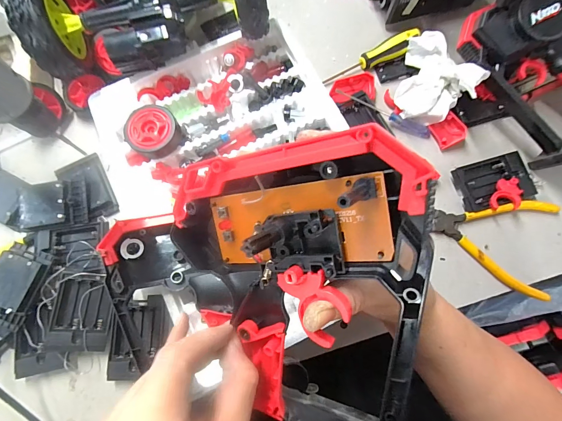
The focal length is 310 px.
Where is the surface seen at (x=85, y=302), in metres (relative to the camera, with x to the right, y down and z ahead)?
(-0.210, 0.099, 0.335)

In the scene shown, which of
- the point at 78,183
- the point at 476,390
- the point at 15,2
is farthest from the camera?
the point at 78,183

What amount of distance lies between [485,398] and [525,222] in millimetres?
222

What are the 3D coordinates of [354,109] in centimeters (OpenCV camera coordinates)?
(9.1, -12.6, 38.8)

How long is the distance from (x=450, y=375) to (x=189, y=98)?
38.0 centimetres

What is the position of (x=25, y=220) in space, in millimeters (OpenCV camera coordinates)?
(-291, 11, 356)

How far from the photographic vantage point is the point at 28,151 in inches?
15.49

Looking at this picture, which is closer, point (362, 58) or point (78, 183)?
point (78, 183)

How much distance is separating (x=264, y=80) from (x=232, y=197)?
0.25 m

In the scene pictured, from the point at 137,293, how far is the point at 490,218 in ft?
1.35

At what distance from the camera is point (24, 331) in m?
0.33

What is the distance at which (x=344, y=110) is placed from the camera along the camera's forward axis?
1.264ft

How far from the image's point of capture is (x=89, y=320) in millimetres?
335

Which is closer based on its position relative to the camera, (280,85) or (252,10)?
(252,10)

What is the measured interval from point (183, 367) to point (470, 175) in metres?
0.36

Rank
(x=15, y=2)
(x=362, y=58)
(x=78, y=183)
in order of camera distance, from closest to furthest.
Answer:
1. (x=15, y=2)
2. (x=78, y=183)
3. (x=362, y=58)

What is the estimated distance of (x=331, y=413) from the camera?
197 millimetres

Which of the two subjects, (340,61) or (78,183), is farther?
(340,61)

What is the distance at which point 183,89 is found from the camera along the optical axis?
0.38 m

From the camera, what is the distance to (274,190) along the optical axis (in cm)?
16.1

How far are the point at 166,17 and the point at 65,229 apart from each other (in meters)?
0.25

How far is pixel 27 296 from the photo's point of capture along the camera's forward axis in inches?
12.93

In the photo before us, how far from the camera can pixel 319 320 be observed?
0.14 meters
